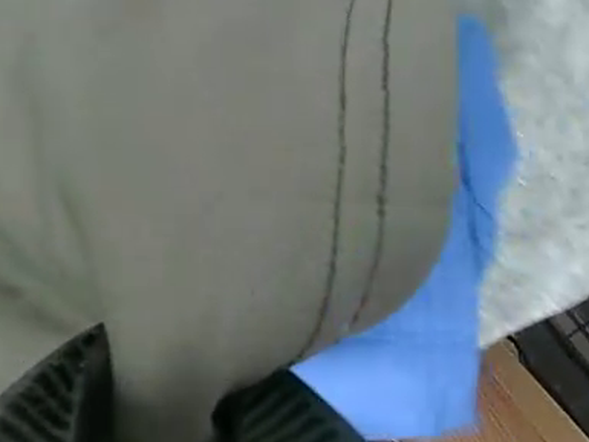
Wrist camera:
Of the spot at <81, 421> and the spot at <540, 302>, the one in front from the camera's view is the spot at <81, 421>.
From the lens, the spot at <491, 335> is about 26 centimeters away.
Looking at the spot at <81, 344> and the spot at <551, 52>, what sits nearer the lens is the spot at <81, 344>.
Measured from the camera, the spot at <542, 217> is 24 centimeters away.
